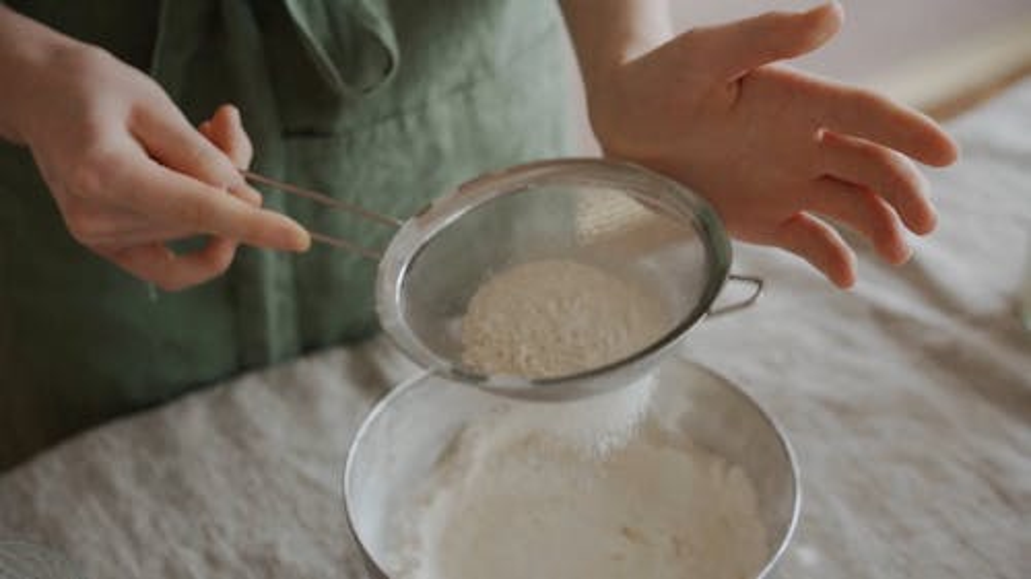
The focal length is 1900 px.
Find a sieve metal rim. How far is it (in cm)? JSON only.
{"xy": [520, 182], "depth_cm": 96.4}
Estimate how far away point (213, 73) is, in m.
1.067
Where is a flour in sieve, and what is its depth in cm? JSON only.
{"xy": [557, 320], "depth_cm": 91.7}
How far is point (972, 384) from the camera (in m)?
1.042
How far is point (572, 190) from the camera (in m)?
0.965
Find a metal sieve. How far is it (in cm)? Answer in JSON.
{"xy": [547, 229], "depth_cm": 96.8}
